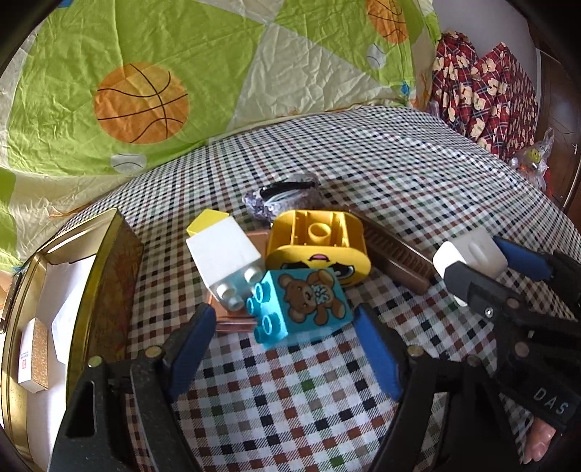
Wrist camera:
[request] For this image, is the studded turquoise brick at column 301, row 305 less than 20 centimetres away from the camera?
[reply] yes
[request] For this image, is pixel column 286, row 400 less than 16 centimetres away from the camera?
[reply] yes
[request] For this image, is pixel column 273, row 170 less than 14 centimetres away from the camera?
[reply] no
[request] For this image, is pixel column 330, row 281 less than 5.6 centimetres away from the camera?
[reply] no
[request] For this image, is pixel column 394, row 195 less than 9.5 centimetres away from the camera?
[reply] no
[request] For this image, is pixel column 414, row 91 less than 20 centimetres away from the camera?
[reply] no
